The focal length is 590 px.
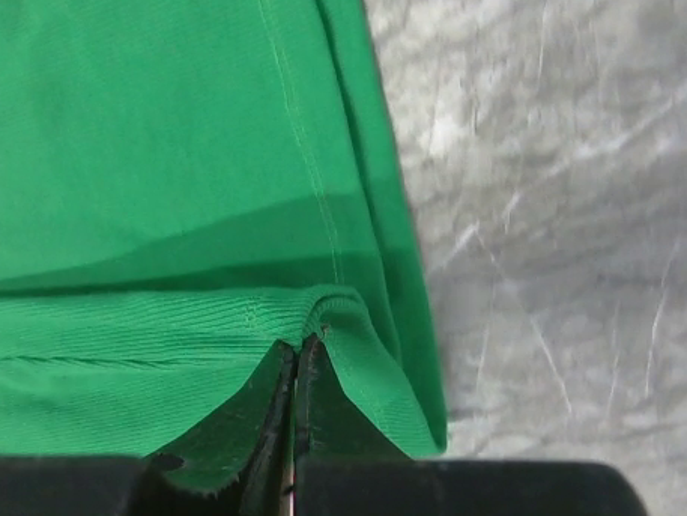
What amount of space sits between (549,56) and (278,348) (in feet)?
0.35

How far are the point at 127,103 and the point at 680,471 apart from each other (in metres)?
0.21

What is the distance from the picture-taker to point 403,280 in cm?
18.8

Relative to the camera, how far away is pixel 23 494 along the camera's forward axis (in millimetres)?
31

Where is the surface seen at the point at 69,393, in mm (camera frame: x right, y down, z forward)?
(-107, 53, 224)

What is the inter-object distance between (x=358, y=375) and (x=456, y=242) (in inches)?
2.03

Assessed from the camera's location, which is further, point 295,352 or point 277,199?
point 277,199

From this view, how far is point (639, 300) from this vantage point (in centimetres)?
17.8

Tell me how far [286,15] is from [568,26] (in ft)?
0.26

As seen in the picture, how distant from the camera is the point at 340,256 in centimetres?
18.8

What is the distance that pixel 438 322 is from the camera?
0.629 feet

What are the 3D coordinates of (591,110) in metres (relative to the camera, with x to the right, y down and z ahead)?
(0.068, -0.041, 0.167)

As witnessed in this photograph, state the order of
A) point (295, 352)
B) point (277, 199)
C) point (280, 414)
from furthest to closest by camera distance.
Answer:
point (277, 199) > point (295, 352) > point (280, 414)

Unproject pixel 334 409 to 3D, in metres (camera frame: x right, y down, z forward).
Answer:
(-0.002, 0.025, 0.096)

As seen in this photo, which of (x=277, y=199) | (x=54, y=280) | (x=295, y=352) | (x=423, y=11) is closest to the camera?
(x=295, y=352)

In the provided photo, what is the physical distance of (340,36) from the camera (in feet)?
0.57

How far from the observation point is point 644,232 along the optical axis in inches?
6.81

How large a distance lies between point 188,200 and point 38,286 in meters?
0.07

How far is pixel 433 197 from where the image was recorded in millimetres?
182

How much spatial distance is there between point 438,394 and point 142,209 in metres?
0.12

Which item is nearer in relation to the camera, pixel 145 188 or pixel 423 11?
pixel 423 11

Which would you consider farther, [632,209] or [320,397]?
[632,209]

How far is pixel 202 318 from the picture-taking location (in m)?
0.19
